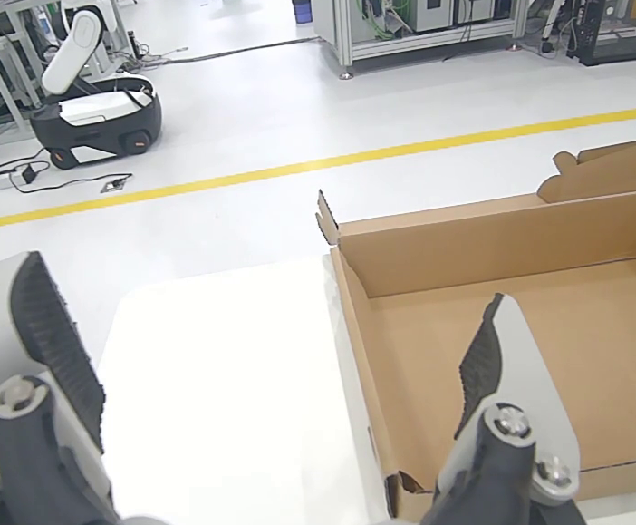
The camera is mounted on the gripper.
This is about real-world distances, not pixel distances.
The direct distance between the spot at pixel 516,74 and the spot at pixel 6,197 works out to ten feet.
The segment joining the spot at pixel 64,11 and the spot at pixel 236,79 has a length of four feet.
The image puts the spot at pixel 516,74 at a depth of nine feet.
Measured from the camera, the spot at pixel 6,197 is seven feet away.
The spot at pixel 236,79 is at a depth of eleven feet.
